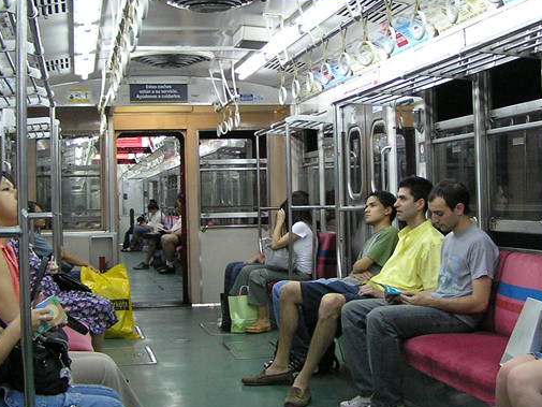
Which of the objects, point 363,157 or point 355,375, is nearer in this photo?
point 355,375

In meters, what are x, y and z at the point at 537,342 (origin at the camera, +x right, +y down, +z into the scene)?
(1.09, 0.56, 3.23)

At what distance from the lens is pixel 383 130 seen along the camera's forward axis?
21.0 feet

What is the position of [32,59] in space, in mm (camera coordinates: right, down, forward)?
(-2334, -1410, 7939)

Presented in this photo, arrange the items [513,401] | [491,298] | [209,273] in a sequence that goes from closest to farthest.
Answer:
1. [513,401]
2. [491,298]
3. [209,273]

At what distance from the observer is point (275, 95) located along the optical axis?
9572 millimetres

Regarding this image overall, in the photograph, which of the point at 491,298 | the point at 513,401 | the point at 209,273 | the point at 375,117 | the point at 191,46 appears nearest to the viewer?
the point at 513,401

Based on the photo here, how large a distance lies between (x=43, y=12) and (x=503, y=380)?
160 inches

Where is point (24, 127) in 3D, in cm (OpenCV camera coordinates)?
(-80, -25, 262)

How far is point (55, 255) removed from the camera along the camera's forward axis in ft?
21.0

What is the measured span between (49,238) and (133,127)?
1.58 metres

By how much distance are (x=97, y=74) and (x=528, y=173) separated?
5.92 metres

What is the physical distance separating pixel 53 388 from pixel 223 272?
679 cm

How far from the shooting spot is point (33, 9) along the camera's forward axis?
3.51 metres

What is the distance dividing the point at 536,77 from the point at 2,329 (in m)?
3.15

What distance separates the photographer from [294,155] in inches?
345

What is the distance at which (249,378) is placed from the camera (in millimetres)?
5362

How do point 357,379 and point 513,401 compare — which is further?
point 357,379

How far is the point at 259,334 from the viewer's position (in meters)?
7.44

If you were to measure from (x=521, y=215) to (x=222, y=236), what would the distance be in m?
5.18

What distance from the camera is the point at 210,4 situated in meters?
5.51

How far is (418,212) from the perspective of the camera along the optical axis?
197 inches
